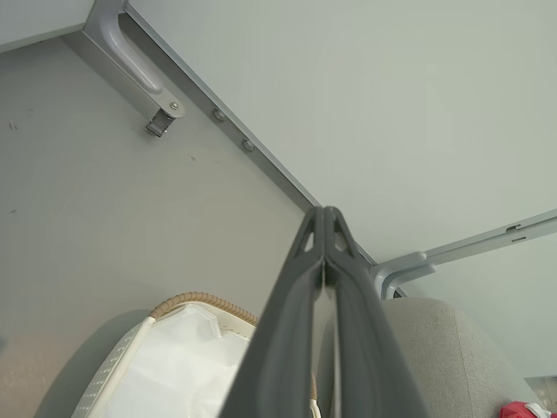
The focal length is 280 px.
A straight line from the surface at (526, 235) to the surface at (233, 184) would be 83.5 centimeters long.
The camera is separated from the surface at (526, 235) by 70.5 centimeters.
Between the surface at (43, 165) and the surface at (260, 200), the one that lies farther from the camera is the surface at (260, 200).
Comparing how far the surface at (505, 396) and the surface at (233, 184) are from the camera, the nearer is the surface at (505, 396).
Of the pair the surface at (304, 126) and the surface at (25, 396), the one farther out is the surface at (304, 126).
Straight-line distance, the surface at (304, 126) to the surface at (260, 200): 24.1 centimeters.
